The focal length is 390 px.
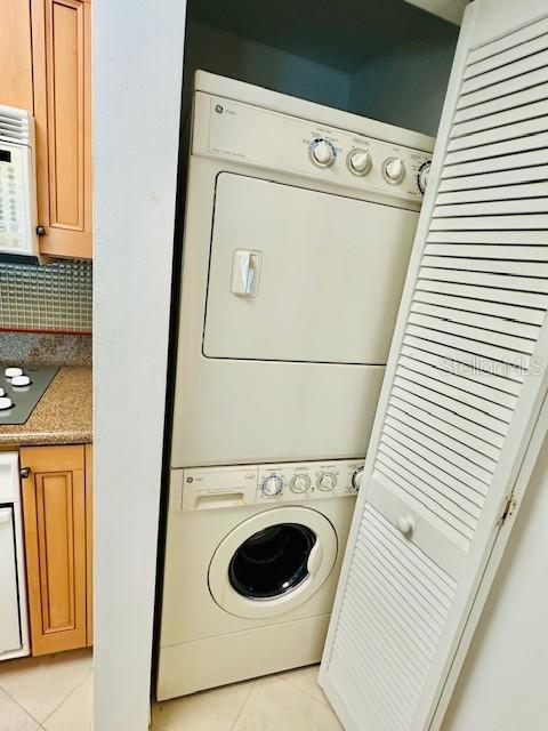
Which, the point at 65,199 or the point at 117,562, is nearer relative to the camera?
the point at 117,562

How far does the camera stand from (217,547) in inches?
48.9

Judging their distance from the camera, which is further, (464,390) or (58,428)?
(58,428)

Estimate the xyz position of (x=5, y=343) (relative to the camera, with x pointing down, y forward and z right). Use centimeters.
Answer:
(-9, 162, -111)

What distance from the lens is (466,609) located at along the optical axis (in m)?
0.94

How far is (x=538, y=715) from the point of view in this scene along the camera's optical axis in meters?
0.88

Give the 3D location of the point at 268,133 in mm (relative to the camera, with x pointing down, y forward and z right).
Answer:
(-571, 959, -13)

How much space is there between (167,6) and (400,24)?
1132 mm

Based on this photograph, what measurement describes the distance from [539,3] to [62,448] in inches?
63.1

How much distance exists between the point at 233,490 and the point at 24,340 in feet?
3.72

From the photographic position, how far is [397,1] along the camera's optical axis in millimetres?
1308

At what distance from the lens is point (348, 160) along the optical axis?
104 cm

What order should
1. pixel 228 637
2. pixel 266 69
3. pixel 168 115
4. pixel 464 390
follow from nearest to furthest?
pixel 168 115, pixel 464 390, pixel 228 637, pixel 266 69

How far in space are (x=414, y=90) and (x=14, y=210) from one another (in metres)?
1.48

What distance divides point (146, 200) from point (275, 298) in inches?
16.6

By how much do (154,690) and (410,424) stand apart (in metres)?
1.33

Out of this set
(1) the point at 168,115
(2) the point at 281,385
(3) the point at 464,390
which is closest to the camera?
(1) the point at 168,115

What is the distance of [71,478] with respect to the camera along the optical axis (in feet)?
4.11

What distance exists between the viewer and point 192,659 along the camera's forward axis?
1.35 metres

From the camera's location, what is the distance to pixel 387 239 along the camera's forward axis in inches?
45.4

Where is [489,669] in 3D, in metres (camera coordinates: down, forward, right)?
(0.79, 1.02, 0.56)

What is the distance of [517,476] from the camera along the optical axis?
86cm
